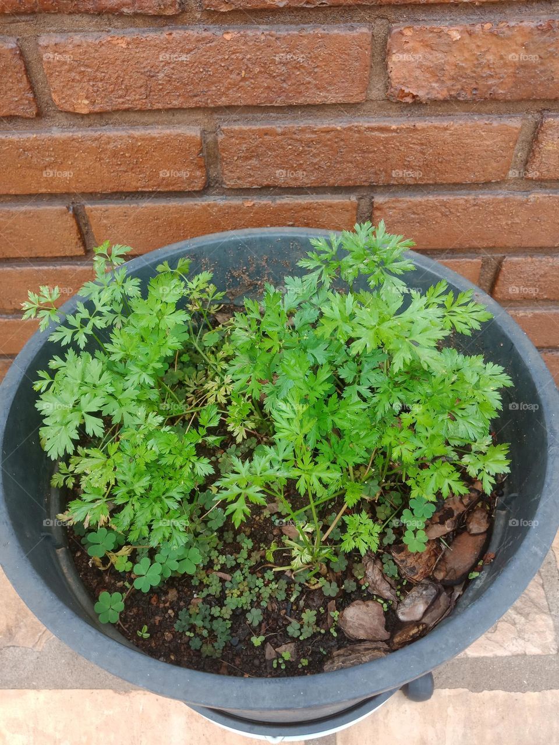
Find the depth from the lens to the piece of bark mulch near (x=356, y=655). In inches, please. 20.5 in
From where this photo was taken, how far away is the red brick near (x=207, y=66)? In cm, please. 56.3 cm
